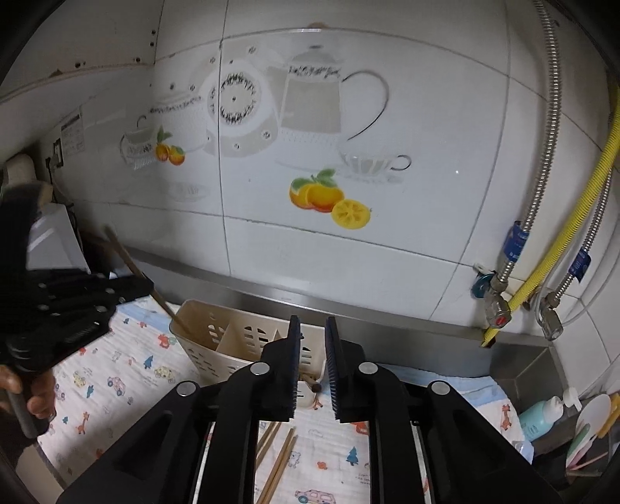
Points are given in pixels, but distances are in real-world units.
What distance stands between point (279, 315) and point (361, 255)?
0.164 meters

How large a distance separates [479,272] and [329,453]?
328mm

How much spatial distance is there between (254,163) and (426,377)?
17.38 inches

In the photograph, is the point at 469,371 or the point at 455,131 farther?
the point at 469,371

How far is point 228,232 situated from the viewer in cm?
33.7

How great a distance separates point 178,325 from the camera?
26.4cm

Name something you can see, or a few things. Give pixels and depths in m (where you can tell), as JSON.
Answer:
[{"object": "blue bottle", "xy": [539, 419]}, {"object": "printed cloth", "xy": [116, 380]}, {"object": "cream caddy", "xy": [217, 341]}, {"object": "steel ledge", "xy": [388, 318], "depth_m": 0.341}]

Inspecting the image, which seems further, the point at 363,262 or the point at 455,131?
the point at 363,262

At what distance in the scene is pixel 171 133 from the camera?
0.856 feet

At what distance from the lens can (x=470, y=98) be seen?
0.519 feet

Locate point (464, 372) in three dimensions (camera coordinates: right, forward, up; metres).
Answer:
(0.300, 0.355, -0.210)

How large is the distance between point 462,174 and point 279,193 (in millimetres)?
218

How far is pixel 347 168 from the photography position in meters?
0.245

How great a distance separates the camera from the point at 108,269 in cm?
47.0

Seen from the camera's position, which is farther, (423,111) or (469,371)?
(469,371)

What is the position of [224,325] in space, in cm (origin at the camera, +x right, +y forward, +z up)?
(-11.7, 30.8, -8.5)

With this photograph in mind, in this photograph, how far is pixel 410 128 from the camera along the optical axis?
201 mm

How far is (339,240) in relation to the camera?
0.299 meters
